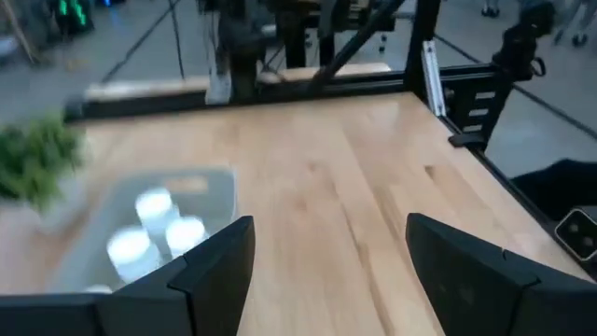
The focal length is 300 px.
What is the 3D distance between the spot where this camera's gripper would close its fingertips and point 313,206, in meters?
0.308

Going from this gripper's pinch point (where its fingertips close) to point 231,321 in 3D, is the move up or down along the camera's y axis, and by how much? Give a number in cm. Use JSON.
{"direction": "down", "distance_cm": 2.1}

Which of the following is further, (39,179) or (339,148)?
(339,148)

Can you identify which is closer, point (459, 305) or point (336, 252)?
point (459, 305)

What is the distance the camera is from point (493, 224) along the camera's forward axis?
379 mm

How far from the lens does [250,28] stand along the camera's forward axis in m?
0.561

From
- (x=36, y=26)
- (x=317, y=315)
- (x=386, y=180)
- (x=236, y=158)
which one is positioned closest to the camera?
(x=317, y=315)

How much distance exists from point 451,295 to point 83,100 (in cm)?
82.7

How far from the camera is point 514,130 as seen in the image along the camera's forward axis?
7.154 feet

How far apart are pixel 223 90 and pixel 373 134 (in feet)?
1.123

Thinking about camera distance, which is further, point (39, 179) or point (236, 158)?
point (236, 158)

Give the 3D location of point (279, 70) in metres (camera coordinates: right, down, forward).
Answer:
(-0.056, -0.262, 0.784)

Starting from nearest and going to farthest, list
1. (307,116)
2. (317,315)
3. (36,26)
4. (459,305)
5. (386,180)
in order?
1. (459,305)
2. (317,315)
3. (386,180)
4. (307,116)
5. (36,26)

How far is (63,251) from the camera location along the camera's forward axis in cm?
37.5

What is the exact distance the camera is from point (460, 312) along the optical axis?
0.076m

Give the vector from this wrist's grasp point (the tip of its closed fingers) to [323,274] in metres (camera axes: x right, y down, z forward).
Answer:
(0.015, 0.096, 0.226)

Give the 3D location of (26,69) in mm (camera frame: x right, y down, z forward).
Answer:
(-3133, -1164, 3416)

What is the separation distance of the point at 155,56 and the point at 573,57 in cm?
464.7

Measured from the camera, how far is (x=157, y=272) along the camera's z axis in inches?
2.61

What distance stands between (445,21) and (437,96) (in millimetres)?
4471

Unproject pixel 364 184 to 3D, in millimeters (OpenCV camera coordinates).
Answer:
(94, 19, 447)

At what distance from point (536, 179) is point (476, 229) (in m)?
0.472

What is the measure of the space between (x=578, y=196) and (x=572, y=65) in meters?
3.447

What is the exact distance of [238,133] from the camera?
572 mm

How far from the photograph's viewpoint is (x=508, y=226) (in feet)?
1.230

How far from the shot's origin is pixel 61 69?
3387 millimetres

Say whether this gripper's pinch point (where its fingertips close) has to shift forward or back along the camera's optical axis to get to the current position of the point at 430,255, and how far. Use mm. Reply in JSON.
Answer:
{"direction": "back", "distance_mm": 21}
